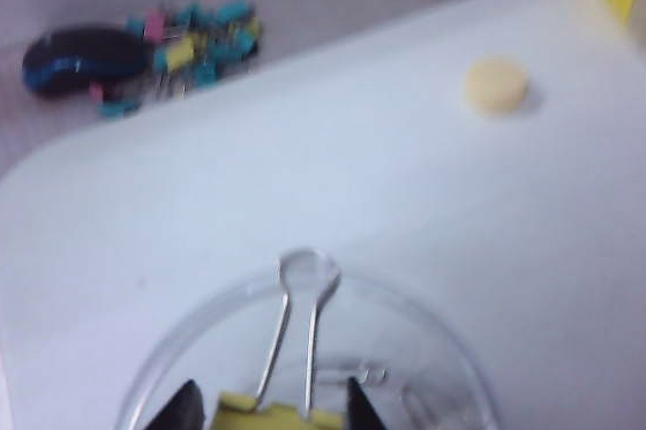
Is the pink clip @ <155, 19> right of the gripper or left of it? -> For the pink clip @ <155, 19>, it's left.
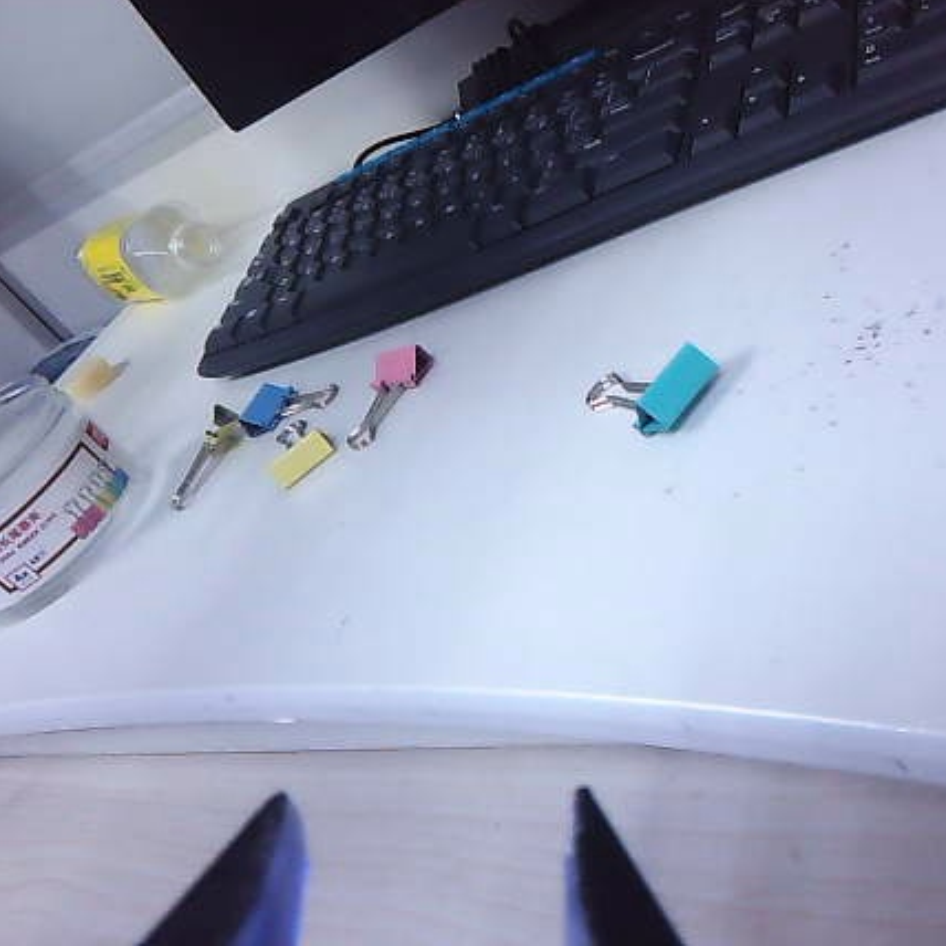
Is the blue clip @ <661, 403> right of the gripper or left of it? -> For the blue clip @ <661, 403>, it's right.
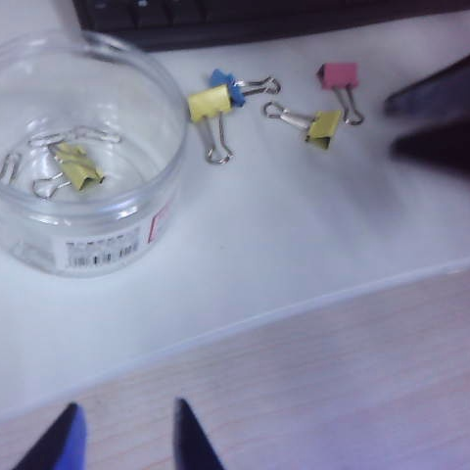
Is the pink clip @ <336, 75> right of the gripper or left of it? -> For the pink clip @ <336, 75>, it's right.
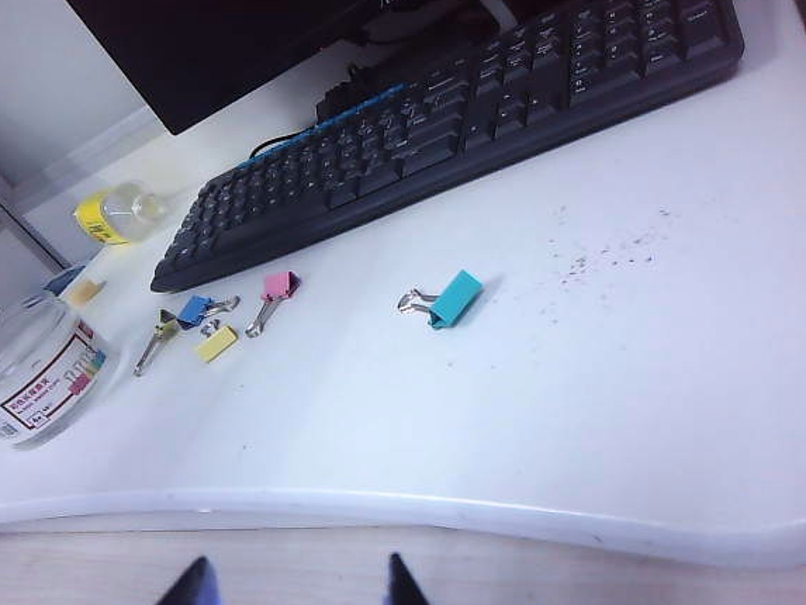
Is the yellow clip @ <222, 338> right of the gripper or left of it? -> For the yellow clip @ <222, 338>, it's left.
